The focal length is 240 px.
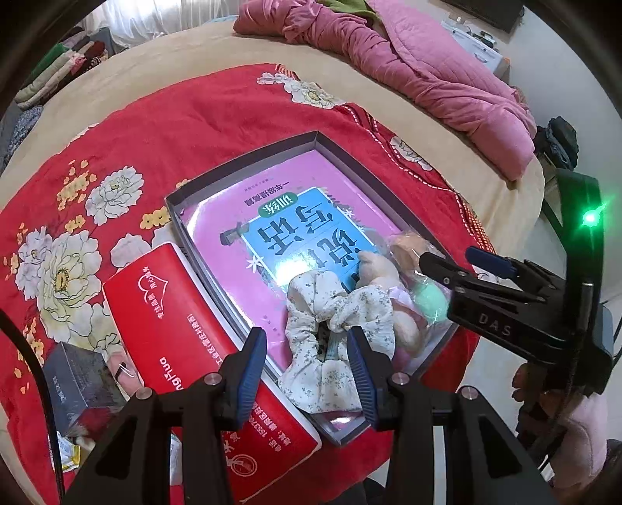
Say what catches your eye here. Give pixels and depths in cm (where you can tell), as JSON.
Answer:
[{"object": "beige plush toy", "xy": [377, 272], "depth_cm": 19.8}, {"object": "white floral scrunchie", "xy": [331, 311], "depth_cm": 16.4}, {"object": "small dark box", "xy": [82, 381]}, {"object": "crumpled pink quilt", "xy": [428, 78]}, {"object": "shallow grey box", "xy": [311, 138], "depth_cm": 29.6}, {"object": "red tissue box", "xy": [187, 330], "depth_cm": 12.9}]

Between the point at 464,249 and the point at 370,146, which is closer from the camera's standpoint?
the point at 464,249

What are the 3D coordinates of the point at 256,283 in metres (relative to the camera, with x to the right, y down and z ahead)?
(-0.051, 0.011, 0.228)

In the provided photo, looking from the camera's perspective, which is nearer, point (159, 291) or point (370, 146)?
point (159, 291)

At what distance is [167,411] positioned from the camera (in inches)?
2.52

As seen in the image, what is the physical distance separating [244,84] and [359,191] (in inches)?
13.67

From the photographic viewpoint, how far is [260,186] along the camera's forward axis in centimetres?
27.1

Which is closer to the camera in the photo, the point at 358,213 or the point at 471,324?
the point at 471,324

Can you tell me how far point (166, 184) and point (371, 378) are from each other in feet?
1.051

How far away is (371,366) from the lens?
0.088 meters

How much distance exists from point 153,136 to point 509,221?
2.203ft

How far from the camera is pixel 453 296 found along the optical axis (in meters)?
0.117

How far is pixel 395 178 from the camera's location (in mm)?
304

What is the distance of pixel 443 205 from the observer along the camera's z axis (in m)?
0.309

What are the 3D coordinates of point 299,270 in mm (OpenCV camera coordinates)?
(-10, -1, 238)

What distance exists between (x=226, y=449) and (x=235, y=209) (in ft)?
0.762

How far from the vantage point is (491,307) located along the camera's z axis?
0.324ft

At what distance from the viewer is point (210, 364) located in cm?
12.4
